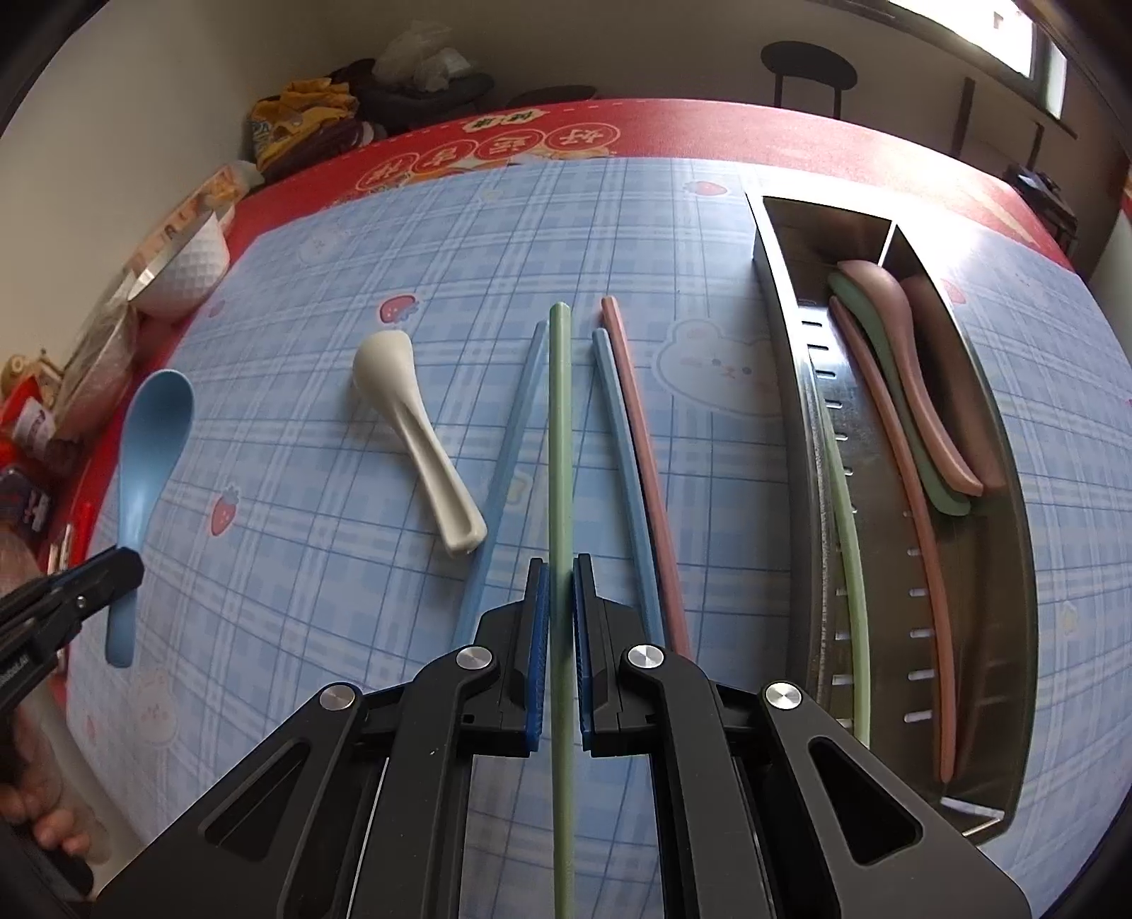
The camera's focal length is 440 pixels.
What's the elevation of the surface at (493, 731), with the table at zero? 3.0 in
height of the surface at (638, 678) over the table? 2.6 in
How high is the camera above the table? 5.8 in
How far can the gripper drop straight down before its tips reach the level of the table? 0.7 in
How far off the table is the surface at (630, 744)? 2.7 in
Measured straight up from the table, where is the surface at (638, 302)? 0.0 in
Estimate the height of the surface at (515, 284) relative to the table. 0.0 in
